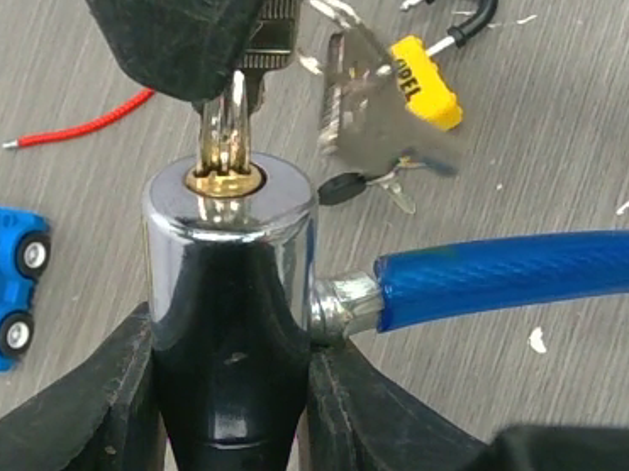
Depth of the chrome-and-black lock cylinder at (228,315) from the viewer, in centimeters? 9.9 cm, roughly.
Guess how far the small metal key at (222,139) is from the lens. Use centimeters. It's 9.7 cm away.
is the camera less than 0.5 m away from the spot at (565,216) yes
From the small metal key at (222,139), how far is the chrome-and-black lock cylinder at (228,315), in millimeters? It's about 24 mm.
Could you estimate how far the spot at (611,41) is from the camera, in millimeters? The depth is 322 mm.
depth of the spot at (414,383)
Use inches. I'd estimate 12.9 in.
